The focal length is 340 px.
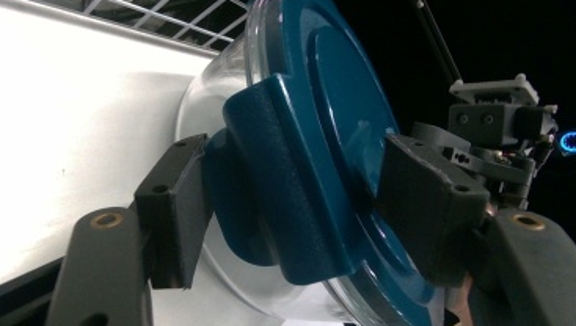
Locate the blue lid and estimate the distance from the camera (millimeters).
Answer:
(333, 138), 112 millimeters

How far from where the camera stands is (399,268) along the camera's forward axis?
121mm

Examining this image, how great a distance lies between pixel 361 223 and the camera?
110 mm

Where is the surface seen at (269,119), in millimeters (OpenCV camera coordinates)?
(-5, -12, 94)

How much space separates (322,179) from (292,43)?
0.167 ft

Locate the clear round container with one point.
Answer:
(211,130)

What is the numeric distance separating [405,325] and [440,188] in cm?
5.3

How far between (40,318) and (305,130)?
0.07 m

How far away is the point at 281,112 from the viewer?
0.310 feet

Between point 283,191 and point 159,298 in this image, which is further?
point 159,298

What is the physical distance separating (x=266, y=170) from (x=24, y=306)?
0.06 metres

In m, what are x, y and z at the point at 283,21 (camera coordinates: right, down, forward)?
(-0.002, -0.049, 0.118)

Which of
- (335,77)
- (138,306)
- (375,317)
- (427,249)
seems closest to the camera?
(138,306)

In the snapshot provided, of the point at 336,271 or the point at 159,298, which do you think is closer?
the point at 336,271

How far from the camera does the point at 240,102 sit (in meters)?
0.09

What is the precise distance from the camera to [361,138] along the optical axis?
0.14 meters

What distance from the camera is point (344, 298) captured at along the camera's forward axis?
10.7cm

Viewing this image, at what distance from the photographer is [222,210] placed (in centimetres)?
10.7

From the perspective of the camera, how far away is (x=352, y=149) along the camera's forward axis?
120mm
